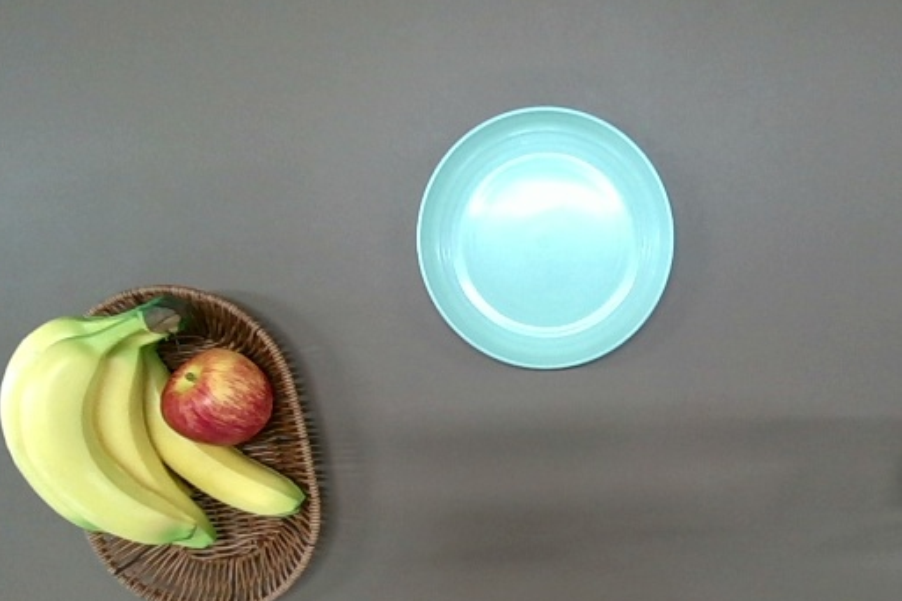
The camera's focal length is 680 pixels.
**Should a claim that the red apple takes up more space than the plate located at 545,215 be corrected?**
yes

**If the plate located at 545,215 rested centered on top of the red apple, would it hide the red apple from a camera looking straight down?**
yes

